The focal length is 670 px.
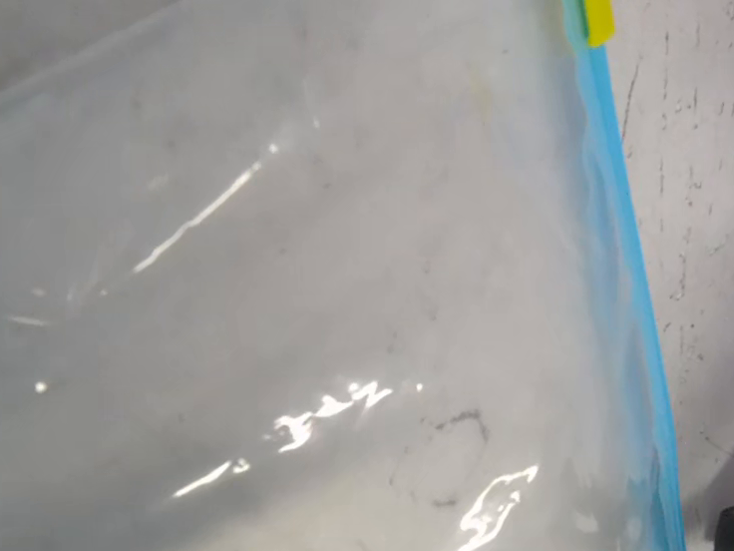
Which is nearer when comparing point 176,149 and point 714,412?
point 176,149

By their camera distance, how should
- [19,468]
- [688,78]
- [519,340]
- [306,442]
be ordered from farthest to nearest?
[688,78] > [519,340] > [306,442] > [19,468]

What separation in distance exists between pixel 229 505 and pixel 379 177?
0.059m

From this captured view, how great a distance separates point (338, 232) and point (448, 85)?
0.034 m

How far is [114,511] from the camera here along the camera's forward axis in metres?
0.104

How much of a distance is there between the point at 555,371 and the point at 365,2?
0.081 m

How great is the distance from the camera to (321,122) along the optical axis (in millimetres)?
117

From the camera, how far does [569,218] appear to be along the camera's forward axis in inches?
5.84

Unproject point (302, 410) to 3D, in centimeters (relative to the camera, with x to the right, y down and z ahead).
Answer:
(-1.1, 2.3, 11.8)

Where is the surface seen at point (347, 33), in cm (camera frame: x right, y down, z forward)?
(-0.2, -3.6, 11.9)

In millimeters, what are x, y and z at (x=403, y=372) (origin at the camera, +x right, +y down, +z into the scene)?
(7, 18, 128)

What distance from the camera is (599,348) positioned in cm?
15.7

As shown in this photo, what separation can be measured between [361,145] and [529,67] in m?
0.041

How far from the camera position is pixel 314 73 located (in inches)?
4.57

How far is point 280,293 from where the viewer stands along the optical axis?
0.377 feet

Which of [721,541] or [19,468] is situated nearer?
[19,468]

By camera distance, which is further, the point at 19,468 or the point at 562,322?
the point at 562,322

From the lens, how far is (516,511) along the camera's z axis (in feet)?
0.481

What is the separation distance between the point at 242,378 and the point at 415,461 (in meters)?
0.040

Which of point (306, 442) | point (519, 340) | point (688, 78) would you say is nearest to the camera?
point (306, 442)

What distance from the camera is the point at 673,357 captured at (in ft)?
0.567

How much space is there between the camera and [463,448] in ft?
0.449

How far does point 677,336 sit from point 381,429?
0.306 ft
